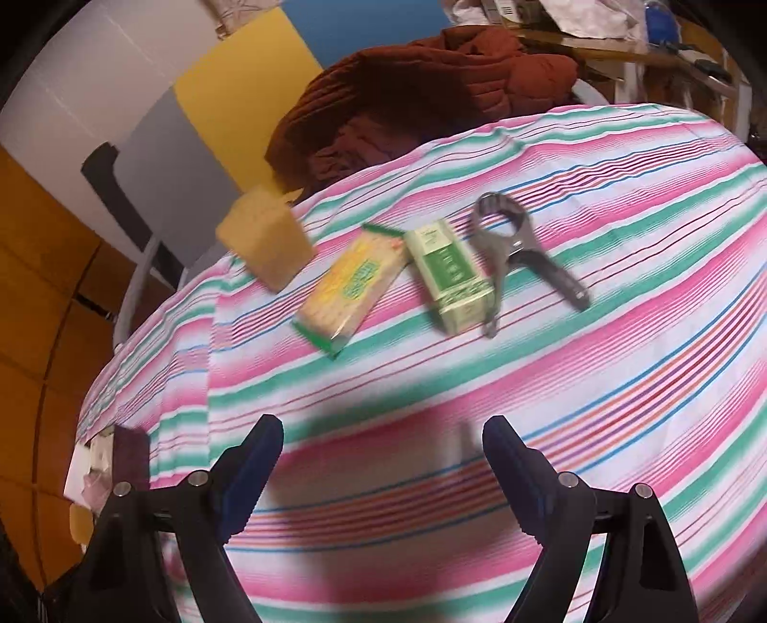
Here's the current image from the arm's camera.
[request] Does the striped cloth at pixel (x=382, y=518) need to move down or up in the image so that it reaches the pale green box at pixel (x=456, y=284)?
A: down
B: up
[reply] B
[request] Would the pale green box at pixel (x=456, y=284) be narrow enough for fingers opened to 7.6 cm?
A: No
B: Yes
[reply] B
